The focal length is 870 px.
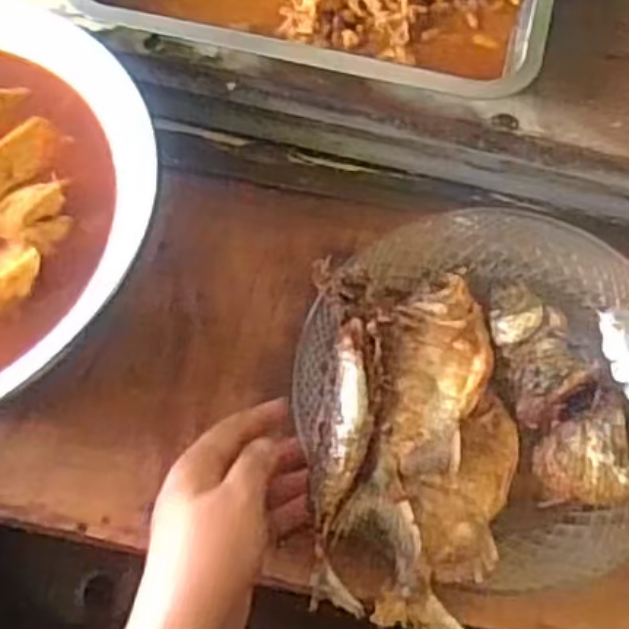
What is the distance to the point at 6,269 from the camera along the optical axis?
472 millimetres

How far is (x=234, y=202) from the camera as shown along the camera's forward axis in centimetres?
58.2

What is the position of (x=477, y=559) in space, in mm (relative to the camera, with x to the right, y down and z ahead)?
(81, 121, 437)

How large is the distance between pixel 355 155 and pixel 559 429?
0.709 feet

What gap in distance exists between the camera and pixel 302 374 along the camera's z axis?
0.492 metres

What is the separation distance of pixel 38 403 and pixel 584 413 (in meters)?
0.312

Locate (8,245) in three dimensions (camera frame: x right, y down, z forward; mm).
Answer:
(-164, -38, 489)

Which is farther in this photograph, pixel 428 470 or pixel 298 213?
pixel 298 213

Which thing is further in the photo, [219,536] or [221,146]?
[221,146]

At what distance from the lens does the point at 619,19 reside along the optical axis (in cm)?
55.6

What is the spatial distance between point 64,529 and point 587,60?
0.426 meters

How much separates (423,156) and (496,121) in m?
0.052

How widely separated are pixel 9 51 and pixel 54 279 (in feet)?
0.530

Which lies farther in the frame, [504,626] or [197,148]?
[197,148]

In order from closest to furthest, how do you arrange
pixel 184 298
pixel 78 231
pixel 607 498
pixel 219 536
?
1. pixel 219 536
2. pixel 607 498
3. pixel 78 231
4. pixel 184 298

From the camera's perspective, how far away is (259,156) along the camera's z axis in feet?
1.943

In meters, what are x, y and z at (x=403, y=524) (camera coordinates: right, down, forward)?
(0.045, 0.103, 0.437)

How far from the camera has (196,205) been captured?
581mm

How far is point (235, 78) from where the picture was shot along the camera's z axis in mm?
563

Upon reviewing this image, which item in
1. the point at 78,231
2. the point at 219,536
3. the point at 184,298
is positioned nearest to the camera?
the point at 219,536

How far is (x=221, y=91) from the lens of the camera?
0.556 metres

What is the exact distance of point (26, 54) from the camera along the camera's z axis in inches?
21.45

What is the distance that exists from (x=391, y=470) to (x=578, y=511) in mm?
103
